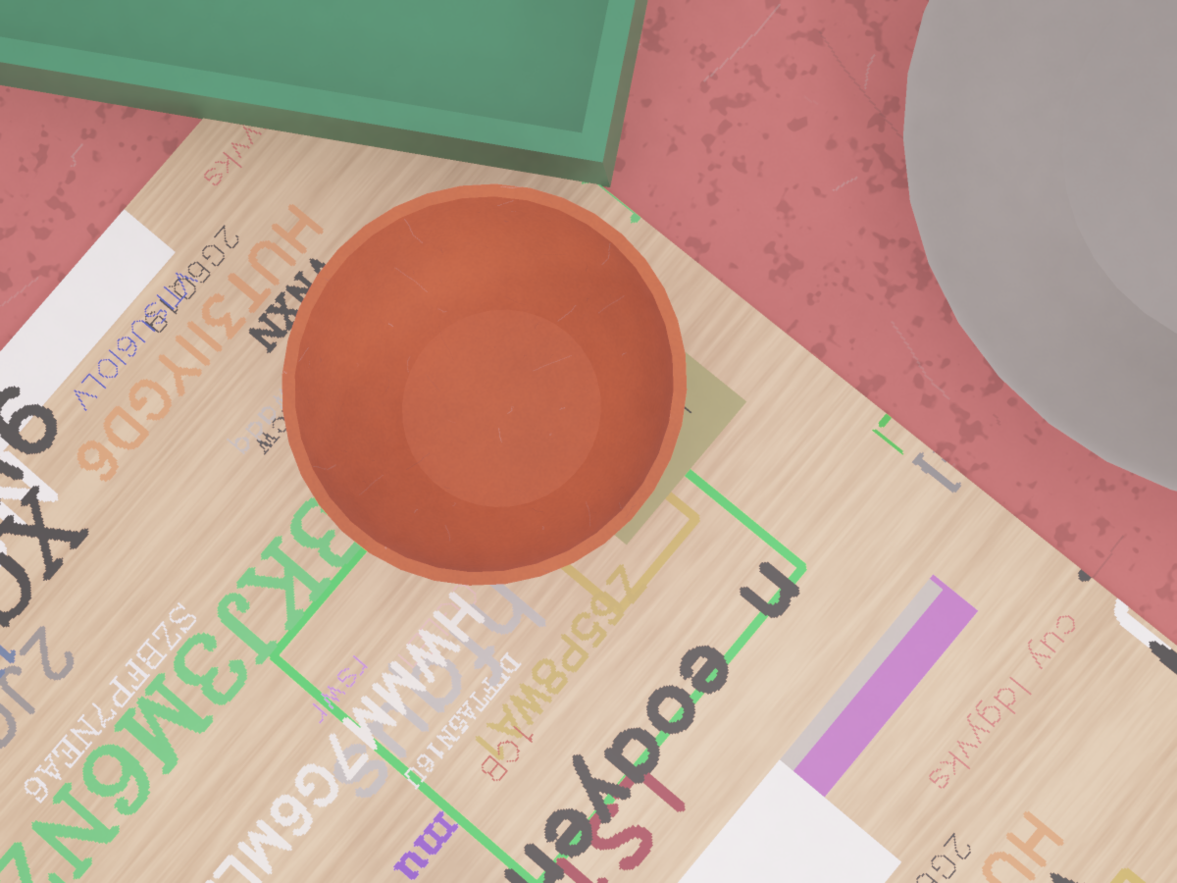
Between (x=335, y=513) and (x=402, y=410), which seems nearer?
(x=335, y=513)

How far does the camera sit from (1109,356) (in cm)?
55.6

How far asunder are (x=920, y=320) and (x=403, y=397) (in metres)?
0.126

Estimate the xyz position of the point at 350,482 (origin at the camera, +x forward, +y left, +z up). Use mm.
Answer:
(556, 55, -9)

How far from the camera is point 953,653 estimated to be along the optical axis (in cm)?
55.8

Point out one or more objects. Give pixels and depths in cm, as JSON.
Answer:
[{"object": "bowl", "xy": [484, 385], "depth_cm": 57.5}]

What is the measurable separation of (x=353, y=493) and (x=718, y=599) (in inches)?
3.54

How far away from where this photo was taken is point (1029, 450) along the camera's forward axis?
0.566 meters

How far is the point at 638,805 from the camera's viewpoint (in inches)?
22.02

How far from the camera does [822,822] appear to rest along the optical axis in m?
0.555

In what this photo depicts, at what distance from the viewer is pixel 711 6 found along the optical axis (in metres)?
0.591

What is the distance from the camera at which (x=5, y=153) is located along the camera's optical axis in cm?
60.1

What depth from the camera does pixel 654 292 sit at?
0.541 meters

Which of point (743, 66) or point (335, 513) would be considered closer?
point (335, 513)

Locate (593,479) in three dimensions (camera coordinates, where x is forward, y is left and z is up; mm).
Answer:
(564, -1, -9)

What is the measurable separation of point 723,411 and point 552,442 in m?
0.042

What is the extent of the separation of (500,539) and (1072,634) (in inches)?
5.33
